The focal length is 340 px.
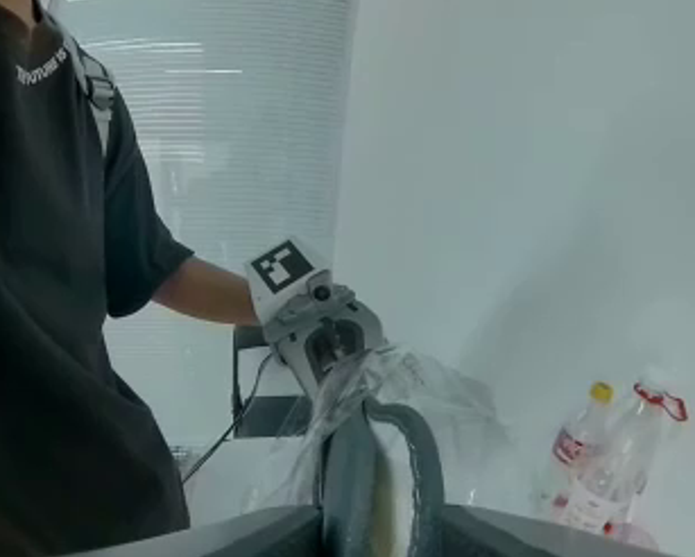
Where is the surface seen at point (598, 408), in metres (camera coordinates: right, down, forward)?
(0.339, 0.166, 0.367)

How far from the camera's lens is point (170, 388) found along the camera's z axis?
1347mm

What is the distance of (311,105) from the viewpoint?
3.895 feet

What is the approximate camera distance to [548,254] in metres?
0.489

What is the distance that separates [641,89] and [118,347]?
1690 millimetres

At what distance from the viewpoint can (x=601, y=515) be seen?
0.931 feet

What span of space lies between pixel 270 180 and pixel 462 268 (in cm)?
82.9

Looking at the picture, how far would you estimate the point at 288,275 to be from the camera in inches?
13.99

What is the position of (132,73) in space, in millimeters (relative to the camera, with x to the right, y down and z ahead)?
(-778, -759, 1098)

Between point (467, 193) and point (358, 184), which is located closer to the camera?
point (467, 193)

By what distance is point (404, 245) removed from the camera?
0.904 meters

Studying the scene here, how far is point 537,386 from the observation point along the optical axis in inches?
19.59

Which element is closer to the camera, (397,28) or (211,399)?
(397,28)

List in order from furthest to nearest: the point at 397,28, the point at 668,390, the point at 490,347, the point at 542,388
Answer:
the point at 397,28 > the point at 490,347 > the point at 542,388 > the point at 668,390

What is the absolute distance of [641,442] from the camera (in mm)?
294

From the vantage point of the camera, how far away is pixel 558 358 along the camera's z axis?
0.465m

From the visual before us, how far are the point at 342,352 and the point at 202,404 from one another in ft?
4.273

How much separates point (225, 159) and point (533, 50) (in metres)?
1.025

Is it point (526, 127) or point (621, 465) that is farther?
point (526, 127)

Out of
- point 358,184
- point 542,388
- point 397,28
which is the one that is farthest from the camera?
point 358,184

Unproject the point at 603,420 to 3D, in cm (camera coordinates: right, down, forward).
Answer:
(34.2, 18.0, 35.7)

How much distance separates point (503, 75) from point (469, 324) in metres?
0.480

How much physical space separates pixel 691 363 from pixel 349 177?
1.156 meters
